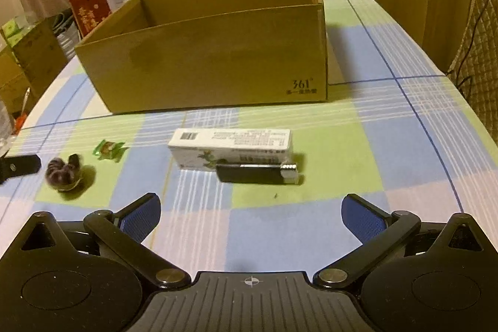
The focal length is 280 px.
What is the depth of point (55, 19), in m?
1.211
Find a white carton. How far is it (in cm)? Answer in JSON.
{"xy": [232, 148], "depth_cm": 26.3}
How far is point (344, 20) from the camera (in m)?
0.498
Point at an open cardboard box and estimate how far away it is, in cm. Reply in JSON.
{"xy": [211, 62], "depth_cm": 31.5}
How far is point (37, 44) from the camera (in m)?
1.007
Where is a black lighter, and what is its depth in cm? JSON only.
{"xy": [258, 173], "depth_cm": 26.3}
